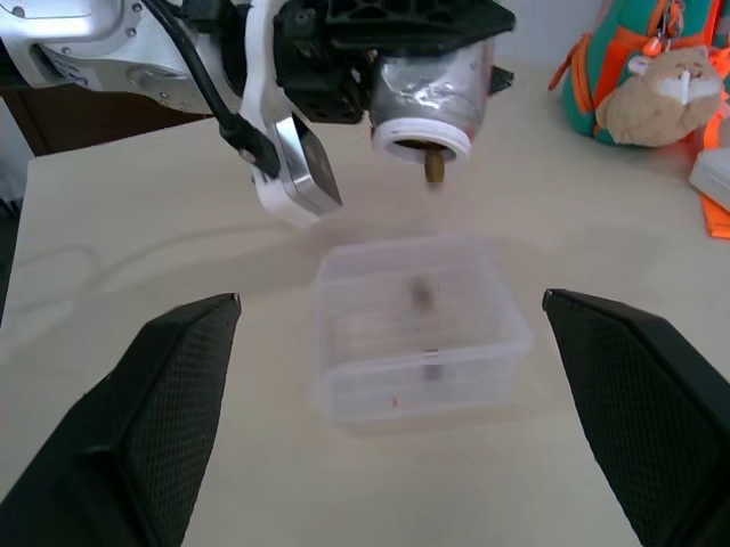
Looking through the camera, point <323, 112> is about 22.0 cm away.
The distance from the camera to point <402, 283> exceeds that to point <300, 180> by 10.8 cm.
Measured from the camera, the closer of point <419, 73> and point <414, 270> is point <419, 73>.
